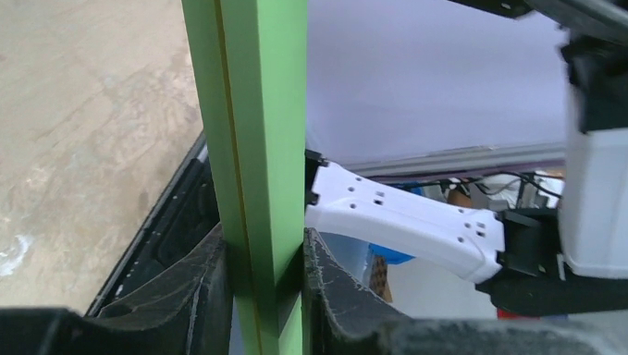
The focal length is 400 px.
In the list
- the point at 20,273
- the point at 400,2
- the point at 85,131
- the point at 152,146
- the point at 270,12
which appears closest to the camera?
the point at 270,12

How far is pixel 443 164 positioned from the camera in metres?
0.711

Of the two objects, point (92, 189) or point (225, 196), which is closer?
point (225, 196)

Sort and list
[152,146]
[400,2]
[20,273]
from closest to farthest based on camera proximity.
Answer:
1. [20,273]
2. [152,146]
3. [400,2]

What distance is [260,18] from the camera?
7.0 cm

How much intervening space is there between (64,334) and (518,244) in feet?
1.395

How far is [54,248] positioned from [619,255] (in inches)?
18.09

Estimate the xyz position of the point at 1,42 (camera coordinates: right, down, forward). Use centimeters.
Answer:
(-23.9, -10.3, 28.5)

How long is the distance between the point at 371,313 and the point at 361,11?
562mm

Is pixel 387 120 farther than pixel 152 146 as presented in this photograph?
Yes

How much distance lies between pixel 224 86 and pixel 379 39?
55.4cm

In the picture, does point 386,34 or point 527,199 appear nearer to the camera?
point 386,34

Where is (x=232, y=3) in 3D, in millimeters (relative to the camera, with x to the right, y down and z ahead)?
(-15, -31, 69)

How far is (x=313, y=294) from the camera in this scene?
8.5cm

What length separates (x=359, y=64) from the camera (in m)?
0.628

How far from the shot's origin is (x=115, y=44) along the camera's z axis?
1.236ft

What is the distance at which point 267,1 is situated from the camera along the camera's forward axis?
2.76 inches

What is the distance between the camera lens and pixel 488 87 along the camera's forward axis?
23.82 inches

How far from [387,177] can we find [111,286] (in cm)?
52.1

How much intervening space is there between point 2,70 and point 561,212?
460 millimetres

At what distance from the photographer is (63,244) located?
318 millimetres

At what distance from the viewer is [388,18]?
0.561m

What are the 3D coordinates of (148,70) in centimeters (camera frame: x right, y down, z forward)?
(-17.8, -11.5, 41.3)
